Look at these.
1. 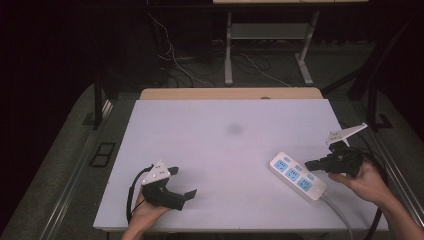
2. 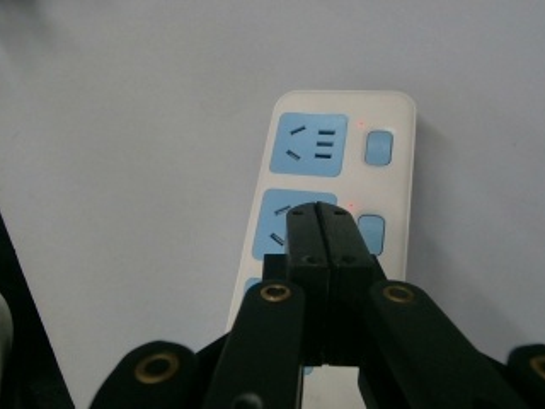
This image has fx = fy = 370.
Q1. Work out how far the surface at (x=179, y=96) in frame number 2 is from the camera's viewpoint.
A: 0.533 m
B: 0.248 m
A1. B

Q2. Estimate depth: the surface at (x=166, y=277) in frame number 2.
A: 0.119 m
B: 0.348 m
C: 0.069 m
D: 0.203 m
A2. D

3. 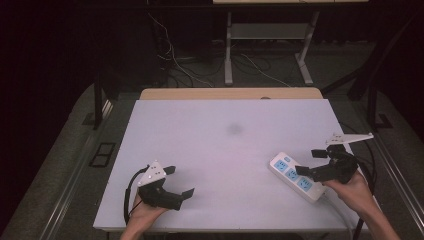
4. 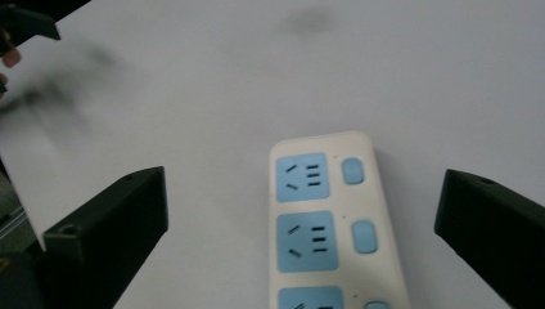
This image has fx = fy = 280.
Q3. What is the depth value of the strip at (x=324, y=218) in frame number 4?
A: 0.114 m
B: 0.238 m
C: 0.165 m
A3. C

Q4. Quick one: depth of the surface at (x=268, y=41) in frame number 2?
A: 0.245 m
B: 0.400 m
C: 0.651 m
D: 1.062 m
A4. A

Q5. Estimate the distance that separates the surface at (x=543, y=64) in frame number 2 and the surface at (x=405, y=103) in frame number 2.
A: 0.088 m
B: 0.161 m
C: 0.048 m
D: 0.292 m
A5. A

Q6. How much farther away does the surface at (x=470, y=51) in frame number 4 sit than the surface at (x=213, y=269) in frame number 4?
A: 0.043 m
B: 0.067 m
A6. A

